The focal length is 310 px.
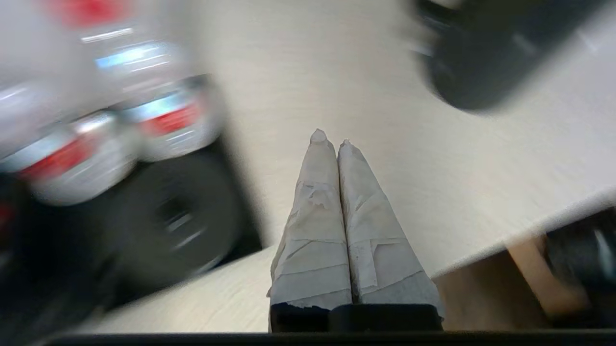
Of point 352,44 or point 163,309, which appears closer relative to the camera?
point 163,309

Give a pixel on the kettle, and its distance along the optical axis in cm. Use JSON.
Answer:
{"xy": [471, 72], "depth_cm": 34.5}

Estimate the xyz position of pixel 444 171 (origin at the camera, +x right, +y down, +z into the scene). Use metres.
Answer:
(0.162, -0.003, 0.370)

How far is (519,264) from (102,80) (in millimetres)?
1099

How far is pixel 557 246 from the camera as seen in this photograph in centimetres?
86.1

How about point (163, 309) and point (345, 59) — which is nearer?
point (163, 309)

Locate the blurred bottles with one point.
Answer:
(168, 120)

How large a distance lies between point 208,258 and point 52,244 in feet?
0.543

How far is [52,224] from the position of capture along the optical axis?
0.322 metres

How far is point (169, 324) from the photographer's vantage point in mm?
306

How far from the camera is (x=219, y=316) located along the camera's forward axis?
311 mm

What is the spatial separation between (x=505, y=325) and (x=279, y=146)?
107.1 centimetres

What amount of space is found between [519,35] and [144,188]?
1.313 ft

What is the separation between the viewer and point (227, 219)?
319 millimetres

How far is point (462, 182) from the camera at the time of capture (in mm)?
367

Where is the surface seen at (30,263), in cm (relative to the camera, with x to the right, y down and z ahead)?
(-28.0, 9.0, 30.6)

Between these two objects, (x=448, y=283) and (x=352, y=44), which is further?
(x=448, y=283)

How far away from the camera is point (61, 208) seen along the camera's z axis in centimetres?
32.8

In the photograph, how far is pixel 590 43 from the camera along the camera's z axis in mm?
429
